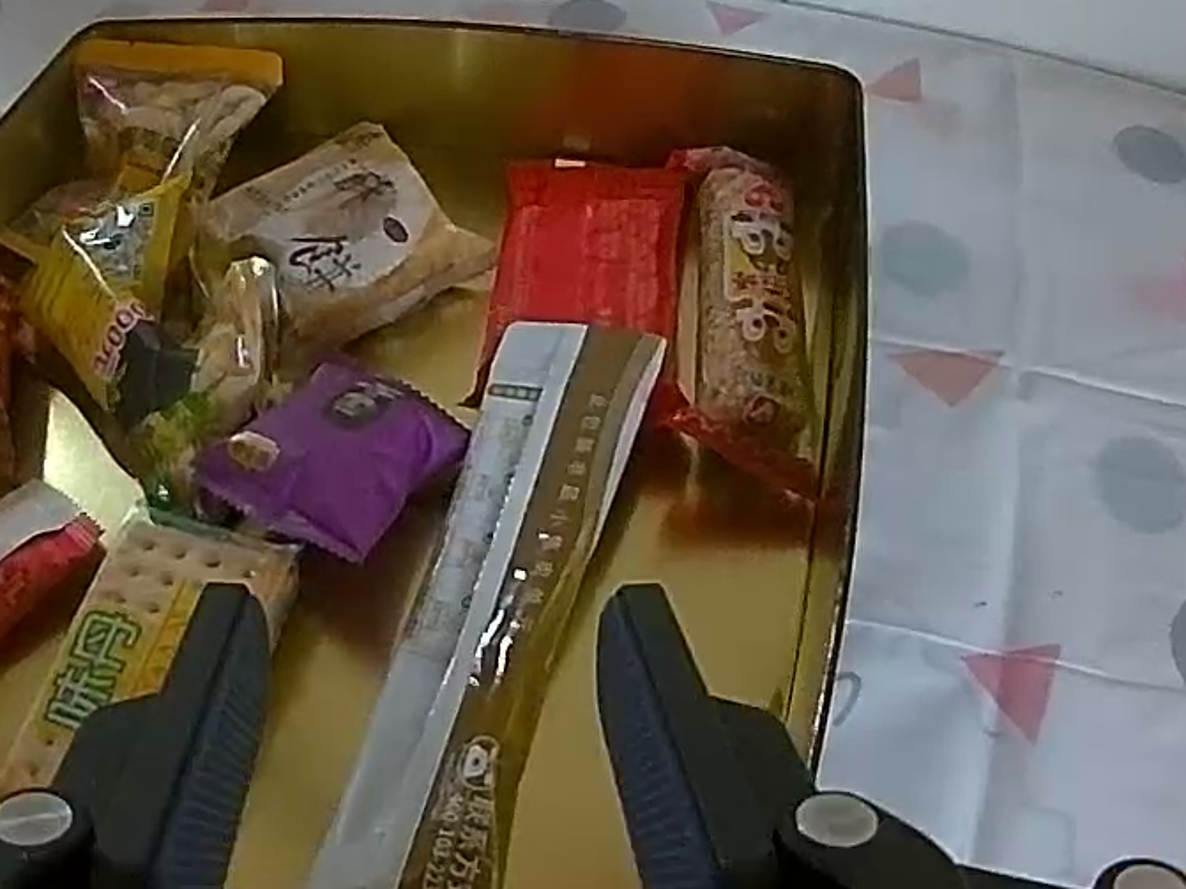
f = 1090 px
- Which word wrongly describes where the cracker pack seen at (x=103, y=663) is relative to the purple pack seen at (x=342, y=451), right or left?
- Right
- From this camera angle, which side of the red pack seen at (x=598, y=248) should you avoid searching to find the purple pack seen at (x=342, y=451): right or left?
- Right
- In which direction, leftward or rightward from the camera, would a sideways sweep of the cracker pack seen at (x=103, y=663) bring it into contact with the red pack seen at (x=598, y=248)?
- Rightward
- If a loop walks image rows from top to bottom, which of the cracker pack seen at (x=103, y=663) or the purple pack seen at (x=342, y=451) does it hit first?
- The purple pack
